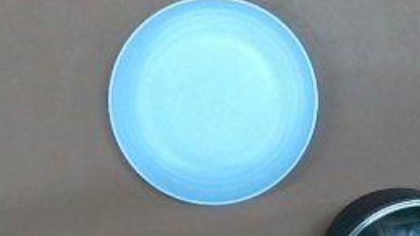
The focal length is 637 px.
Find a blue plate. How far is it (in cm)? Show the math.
Location: (213, 100)
Opposite edges: (138, 26), (287, 174)
Size in pixels = √((287 − 138)² + (174 − 26)²) = 210 px
Real size ≈ 20.1 cm
Depth = focal length × real size / size in pixels = 637 × 20.1 / 210 = 61.0 cm
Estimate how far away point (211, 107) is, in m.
0.627
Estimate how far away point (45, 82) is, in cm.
63.4
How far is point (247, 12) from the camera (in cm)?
60.7
